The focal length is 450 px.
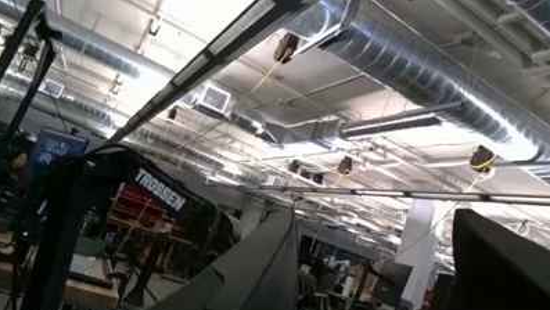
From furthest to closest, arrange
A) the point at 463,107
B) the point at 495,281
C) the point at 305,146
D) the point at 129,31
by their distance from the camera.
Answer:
1. the point at 305,146
2. the point at 129,31
3. the point at 463,107
4. the point at 495,281

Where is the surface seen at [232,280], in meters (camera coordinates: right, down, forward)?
(-0.006, 0.019, 0.071)

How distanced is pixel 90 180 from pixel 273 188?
4.716 metres

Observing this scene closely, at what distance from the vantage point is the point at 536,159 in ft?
10.833

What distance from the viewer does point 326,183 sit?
5.611m

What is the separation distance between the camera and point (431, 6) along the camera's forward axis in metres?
2.735

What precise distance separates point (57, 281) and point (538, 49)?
9.599 feet

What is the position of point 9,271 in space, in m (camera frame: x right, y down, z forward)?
(-0.971, 0.431, 1.765)

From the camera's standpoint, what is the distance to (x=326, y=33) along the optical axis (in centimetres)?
276.7

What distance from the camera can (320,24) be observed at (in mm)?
2752

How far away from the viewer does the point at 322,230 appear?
520.3 centimetres

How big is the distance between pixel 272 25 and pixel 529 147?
2.189 m

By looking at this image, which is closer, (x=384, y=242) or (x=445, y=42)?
(x=445, y=42)

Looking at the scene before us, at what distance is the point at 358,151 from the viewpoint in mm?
5191

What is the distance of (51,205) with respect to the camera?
2.309 ft

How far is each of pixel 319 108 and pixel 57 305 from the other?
4.448 metres

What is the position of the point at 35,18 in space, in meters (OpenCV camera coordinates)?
(-1.025, -0.589, 2.063)

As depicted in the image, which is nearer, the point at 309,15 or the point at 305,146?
the point at 309,15

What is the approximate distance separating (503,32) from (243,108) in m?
3.344

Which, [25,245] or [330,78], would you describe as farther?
[330,78]

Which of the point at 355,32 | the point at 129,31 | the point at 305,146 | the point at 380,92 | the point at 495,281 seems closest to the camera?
the point at 495,281

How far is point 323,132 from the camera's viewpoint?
5055mm

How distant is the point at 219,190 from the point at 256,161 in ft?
1.926
